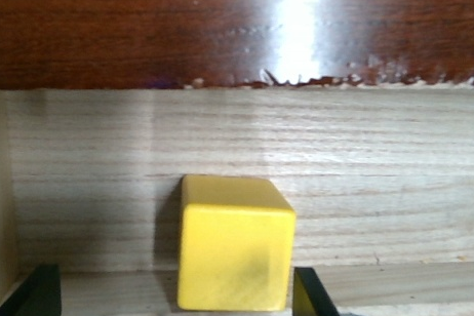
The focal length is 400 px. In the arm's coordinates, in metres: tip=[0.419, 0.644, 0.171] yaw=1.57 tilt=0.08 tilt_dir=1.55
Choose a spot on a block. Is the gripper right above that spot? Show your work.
Block: at (237, 241)
Where the gripper would land: (180, 264)
Gap right in the picture ≈ 0.026 m
Gap up in the picture ≈ 0.010 m
Picture right, in the arm's axes = (cos(yaw), sin(yaw)) = (cos(1.57), sin(1.57)) = (0.001, 1.000)
Picture up, in the arm's axes = (-sin(yaw), cos(yaw)) = (-1.000, 0.001)
Move = gap right × picture right + gap up × picture up = 0.026 × (0.001, 1.000) + 0.010 × (-1.000, 0.001) = (-0.010, 0.026) m
Goal = tip + move = (0.419, 0.644) + (-0.010, 0.026) = (0.409, 0.670) m
Distance to move = √((-0.010)² + 0.026²) = 0.028 m
Lined up (within 0.02 m)? 0.028 ≥ 0.02, so no
